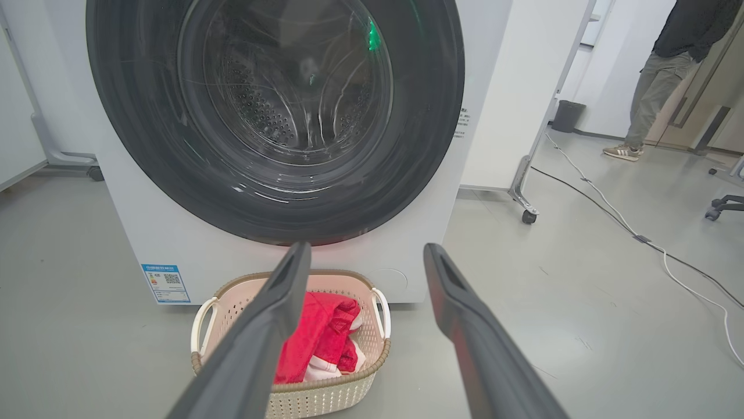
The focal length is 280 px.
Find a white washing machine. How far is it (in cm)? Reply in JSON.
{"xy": [280, 112], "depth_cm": 43.6}
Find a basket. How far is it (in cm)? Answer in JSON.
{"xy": [308, 399], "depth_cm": 38.5}
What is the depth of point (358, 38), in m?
0.367
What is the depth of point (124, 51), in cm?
31.7
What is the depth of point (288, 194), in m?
0.448
